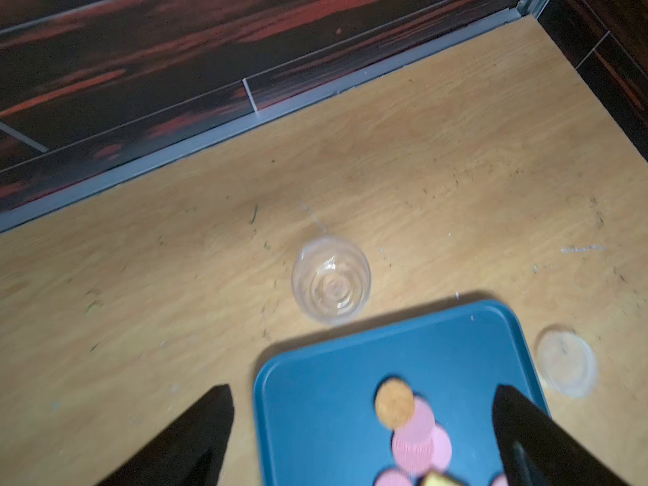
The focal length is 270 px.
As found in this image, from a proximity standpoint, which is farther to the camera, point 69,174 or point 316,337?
point 69,174

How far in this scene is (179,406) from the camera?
302 millimetres

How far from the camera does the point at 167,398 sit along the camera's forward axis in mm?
305

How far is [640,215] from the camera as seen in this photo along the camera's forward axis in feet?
1.07

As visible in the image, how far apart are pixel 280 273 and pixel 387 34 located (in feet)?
1.14

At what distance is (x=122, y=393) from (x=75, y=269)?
144mm

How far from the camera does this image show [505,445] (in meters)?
0.08

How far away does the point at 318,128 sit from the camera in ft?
1.25

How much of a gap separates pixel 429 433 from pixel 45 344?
0.41 meters

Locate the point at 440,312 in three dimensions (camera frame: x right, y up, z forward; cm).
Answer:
(13.7, -7.5, 30.0)

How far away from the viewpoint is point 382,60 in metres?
0.41

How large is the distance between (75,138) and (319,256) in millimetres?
281

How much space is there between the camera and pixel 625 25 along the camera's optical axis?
1.115 feet

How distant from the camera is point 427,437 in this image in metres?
0.27

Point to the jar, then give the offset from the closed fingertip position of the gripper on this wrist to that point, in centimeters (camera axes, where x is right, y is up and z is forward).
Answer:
[331, 280], offset (-0.1, 1.0, 23.2)

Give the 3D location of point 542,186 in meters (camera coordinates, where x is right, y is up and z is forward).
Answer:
(0.303, 0.074, 0.344)

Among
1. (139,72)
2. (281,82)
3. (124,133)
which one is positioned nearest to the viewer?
(139,72)
